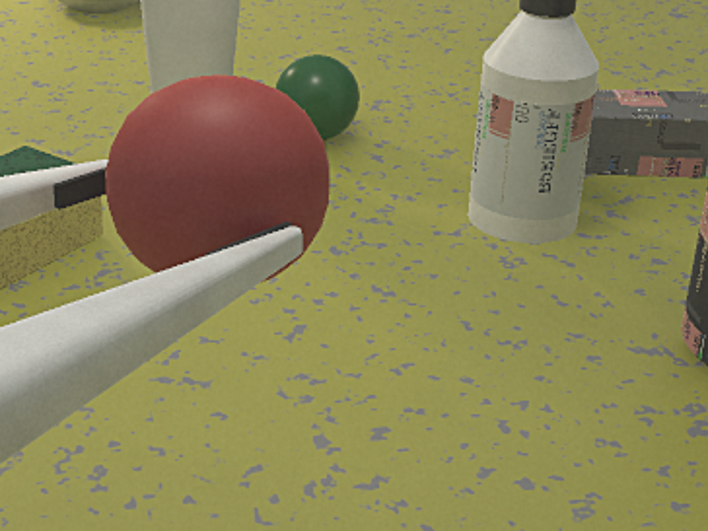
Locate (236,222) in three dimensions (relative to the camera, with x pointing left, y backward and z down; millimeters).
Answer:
(33, -363, -12)

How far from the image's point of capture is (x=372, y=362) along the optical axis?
62.5 cm

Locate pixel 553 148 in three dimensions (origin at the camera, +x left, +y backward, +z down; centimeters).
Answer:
(-10.9, -71.6, -6.4)

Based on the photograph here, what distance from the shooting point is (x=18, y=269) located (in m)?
0.669

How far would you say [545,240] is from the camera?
744 mm

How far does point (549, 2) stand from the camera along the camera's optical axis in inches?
27.24

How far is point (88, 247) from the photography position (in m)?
0.710

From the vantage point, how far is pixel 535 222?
737 millimetres

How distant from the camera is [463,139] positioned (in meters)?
0.872

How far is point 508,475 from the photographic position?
555 millimetres

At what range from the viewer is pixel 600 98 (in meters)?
0.839

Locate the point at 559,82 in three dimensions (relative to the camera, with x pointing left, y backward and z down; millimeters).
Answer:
(-109, -697, -98)
